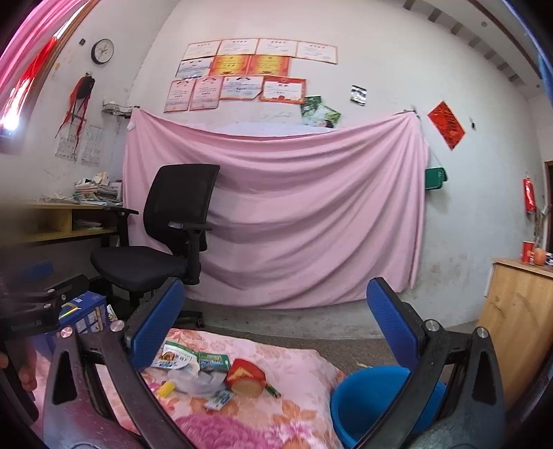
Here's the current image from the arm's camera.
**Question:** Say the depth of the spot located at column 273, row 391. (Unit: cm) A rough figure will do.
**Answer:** 26 centimetres.

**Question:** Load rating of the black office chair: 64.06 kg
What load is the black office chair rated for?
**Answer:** 64.06 kg

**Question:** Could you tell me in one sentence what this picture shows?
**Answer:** A gripper with blue-tipped fingers faces a table with a patterned pink cloth and a small pile of assorted items, with a blue basin, a black office chair, a pink sheet hung on the wall and rows of certificates above it.

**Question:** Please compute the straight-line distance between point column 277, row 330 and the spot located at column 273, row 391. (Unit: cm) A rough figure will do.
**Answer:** 100 centimetres.

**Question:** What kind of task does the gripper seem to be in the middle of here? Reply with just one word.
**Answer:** Tidying

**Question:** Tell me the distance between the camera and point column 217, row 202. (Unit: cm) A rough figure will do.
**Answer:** 112 centimetres.

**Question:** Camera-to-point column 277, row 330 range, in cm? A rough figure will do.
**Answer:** 118 centimetres.

